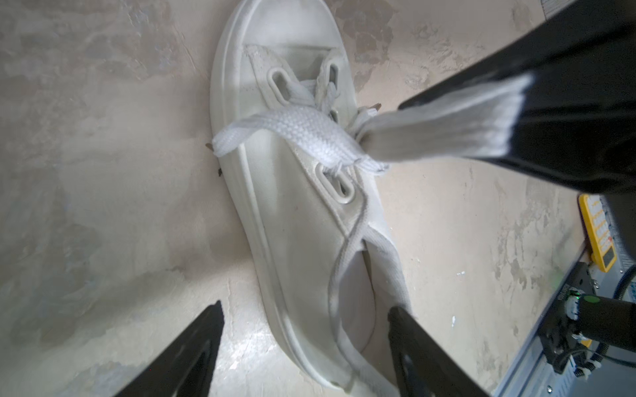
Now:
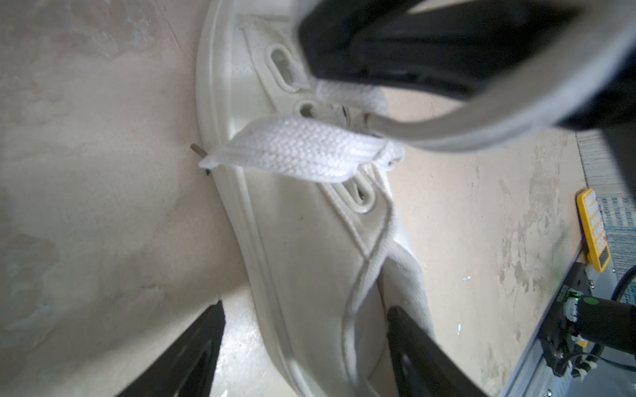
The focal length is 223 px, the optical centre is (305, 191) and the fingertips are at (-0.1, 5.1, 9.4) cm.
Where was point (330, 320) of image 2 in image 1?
[319, 290]
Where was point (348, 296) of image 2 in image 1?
[332, 269]
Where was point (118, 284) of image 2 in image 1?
[147, 266]
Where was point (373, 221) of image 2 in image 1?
[352, 209]
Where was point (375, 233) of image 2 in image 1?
[354, 218]
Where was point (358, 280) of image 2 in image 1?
[339, 255]
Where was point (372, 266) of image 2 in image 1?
[351, 243]
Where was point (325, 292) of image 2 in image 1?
[316, 269]
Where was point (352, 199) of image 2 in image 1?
[336, 193]
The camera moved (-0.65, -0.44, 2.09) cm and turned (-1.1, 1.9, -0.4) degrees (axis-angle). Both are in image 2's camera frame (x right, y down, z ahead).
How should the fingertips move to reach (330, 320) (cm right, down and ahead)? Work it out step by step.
In image 1: (319, 290)
Lens distortion: small
With the camera's turn undone = (319, 290) rotated by (1.1, -1.9, 0.4) degrees = (311, 285)
Shift in y = 285 − 320 = -35 px
Pixels from centre = 285 − 191 = 94 px
Depth = (focal length × move down − pixels from centre × move ahead) ÷ shift = (223 × (-0.44) − 94 × 2.09) ÷ (-35) = (-98.12 − 196.46) ÷ (-35) = -294.58 ÷ (-35) = 8.4 cm
Right of the camera ≈ 0.9 cm
Down from the camera ≈ 4.6 cm
Offset = (right, down, depth) − fingertips = (0.9, 4.6, 8.4) − (-0.1, 5.1, 9.4) = (1.0, -0.5, -1.0) cm
Between the fingers? yes
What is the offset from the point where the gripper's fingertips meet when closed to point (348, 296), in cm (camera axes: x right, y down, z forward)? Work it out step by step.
In image 1: (332, 269)
Lens distortion: small
With the camera's turn undone = (332, 269) rotated by (1.1, -1.9, 0.4) degrees = (324, 264)
Shift in y = 264 − 296 = -32 px
Pixels from centre = 264 − 191 = 73 px
Depth = (focal length × move down − pixels from centre × move ahead) ÷ shift = (223 × (-0.44) − 73 × 2.09) ÷ (-32) = (-98.12 − 152.57) ÷ (-32) = -250.69 ÷ (-32) = 7.8 cm
Right of the camera ≈ 1.6 cm
Down from the camera ≈ 3.5 cm
Offset = (right, down, depth) − fingertips = (1.6, 3.5, 7.8) − (-0.1, 5.1, 9.4) = (1.7, -1.6, -1.6) cm
Between the fingers? no
